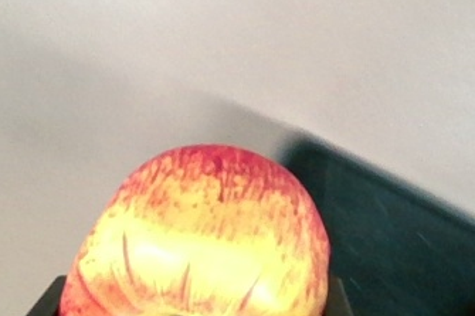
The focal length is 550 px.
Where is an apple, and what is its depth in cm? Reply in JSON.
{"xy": [196, 296], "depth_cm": 11.5}
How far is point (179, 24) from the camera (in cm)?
39.3
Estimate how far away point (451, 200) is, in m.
0.379
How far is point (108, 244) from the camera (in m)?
0.121
